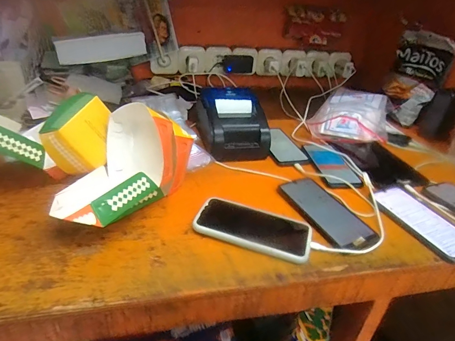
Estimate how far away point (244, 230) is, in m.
0.47
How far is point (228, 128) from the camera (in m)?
0.64
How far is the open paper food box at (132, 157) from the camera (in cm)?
48.6
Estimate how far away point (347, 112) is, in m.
0.78
